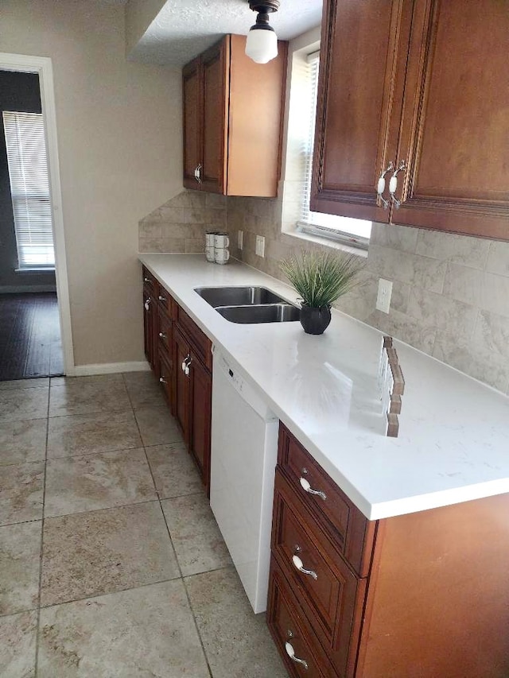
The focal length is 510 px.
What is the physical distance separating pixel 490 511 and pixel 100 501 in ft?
5.84

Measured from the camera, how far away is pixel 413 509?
0.98 metres

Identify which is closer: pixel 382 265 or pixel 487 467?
pixel 487 467

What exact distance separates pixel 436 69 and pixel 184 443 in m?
2.22

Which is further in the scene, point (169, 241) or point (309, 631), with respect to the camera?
point (169, 241)

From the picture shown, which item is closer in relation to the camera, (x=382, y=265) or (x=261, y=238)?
(x=382, y=265)

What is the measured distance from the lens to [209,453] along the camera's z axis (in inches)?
85.3

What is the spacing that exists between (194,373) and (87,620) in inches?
40.8

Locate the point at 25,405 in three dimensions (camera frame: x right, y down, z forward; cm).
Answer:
(-147, 43, 324)

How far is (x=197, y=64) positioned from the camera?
296cm

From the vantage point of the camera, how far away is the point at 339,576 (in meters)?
1.11

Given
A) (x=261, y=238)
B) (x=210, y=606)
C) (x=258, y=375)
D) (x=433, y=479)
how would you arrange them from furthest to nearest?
(x=261, y=238)
(x=210, y=606)
(x=258, y=375)
(x=433, y=479)

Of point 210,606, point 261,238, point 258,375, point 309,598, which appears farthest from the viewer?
point 261,238

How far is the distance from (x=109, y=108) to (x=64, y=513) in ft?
8.24

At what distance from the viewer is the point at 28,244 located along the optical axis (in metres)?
6.29

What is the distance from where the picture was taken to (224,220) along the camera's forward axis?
374 centimetres

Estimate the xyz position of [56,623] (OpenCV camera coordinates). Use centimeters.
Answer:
(-67, 95, 170)

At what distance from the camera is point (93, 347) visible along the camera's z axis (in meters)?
3.75

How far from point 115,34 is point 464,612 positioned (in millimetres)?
3508

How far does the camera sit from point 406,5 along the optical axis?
1269 mm

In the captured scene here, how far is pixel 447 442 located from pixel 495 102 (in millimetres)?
744

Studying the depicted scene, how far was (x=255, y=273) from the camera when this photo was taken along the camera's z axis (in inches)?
121

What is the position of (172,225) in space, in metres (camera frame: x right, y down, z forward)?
(-0.59, -0.82, 3.64)
